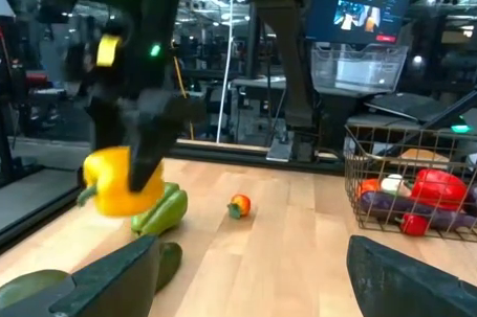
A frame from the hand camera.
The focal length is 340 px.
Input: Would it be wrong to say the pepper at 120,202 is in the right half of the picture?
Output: yes
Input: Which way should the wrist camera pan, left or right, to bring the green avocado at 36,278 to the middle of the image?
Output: left
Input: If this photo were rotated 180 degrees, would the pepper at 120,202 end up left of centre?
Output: no
